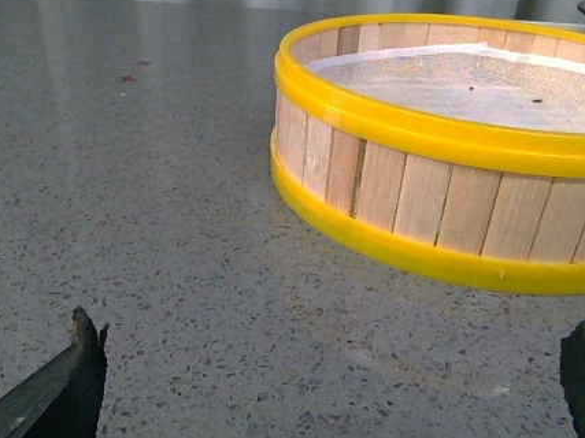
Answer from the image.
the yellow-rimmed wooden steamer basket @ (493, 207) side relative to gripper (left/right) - Right.
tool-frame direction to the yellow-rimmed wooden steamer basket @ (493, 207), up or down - Down.
